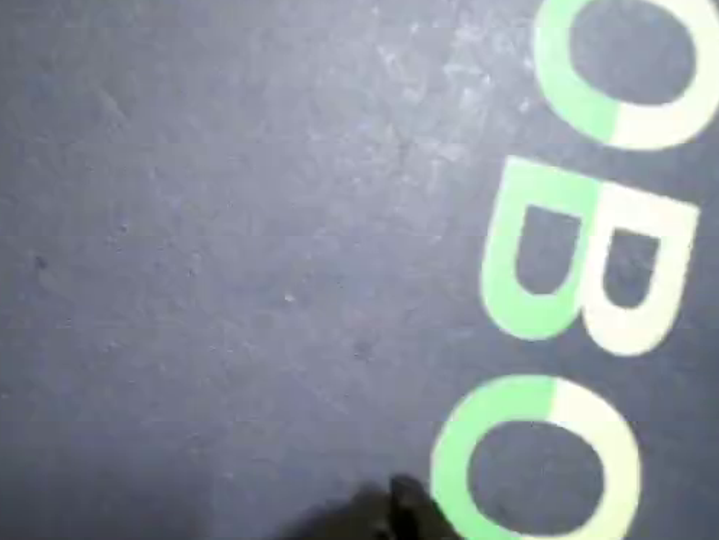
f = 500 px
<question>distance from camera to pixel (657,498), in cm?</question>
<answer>10.3</answer>
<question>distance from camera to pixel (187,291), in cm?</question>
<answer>8.7</answer>
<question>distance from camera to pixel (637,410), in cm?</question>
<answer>10.2</answer>
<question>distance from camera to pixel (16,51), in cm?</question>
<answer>8.4</answer>
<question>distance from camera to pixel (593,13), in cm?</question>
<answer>10.3</answer>
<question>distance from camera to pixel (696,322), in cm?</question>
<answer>10.5</answer>
